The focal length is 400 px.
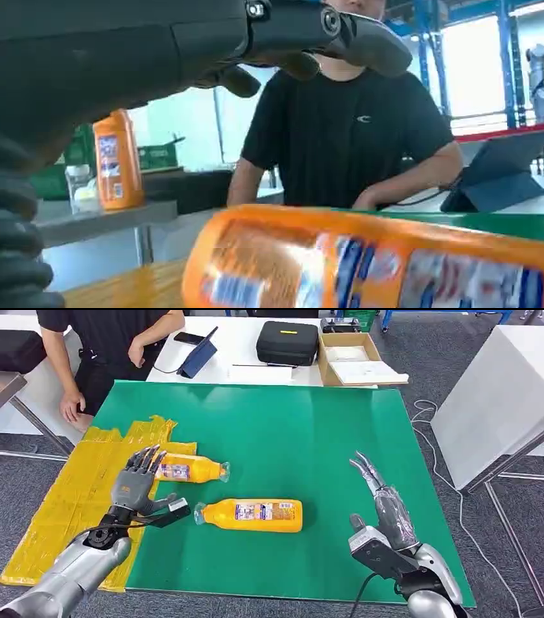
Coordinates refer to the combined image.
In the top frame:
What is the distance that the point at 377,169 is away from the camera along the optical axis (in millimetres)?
1067

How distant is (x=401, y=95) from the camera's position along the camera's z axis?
1.069m

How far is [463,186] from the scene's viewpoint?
0.641 meters

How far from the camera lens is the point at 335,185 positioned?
3.558ft

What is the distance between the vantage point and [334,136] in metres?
1.076

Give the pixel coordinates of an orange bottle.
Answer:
(434, 292)

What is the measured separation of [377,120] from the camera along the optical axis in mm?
1058
